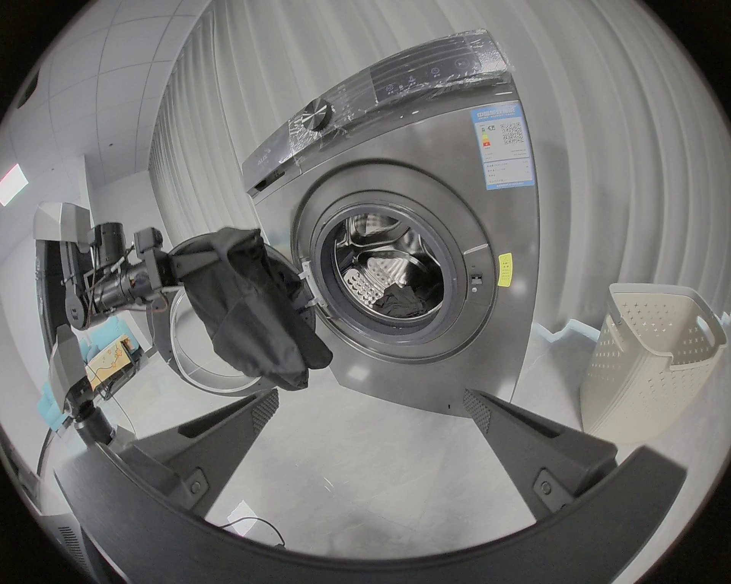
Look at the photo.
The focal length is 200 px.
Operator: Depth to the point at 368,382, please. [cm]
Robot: The distance from the camera to the point at 368,382 is 61.4 centimetres.
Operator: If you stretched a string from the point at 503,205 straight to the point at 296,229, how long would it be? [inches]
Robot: Straight-line distance, the point at 503,205 to the point at 296,229: 16.1 inches.
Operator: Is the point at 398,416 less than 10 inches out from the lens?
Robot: No
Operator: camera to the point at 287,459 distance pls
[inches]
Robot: The z-distance from the camera to the point at 287,459 is 20.0 inches.
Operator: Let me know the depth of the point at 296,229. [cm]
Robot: Relative to the camera, the point at 296,229 sits at a depth of 43.6 centimetres.
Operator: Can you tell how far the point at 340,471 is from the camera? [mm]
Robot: The point at 340,471 is at a depth of 450 millimetres.
